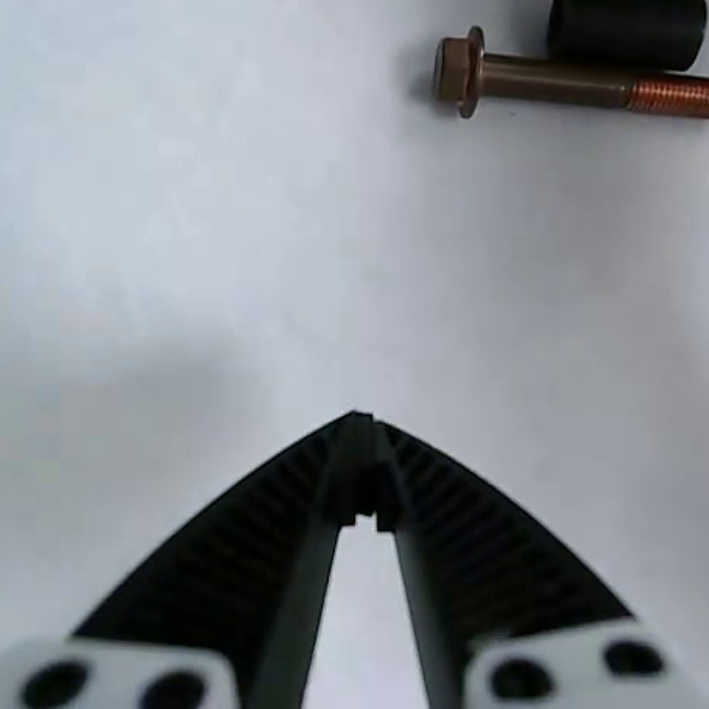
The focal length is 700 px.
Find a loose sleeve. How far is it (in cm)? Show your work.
Position in the image: (627, 24)
Endpoints: (549, 19), (703, 34)
Span in pixels = sqrt((703 - 549)**2 + (34 - 19)**2) = 155 px
Real span ~ 3.6 cm
Depth = focal length * real span / span in pixels = 700 * 3.6 / 155 = 16.3 cm
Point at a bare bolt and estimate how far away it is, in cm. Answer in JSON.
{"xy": [583, 84], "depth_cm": 16.7}
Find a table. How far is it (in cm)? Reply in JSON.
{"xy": [98, 197], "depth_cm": 16.8}
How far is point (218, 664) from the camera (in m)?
0.074
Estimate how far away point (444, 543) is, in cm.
9.9
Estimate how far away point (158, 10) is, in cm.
17.2
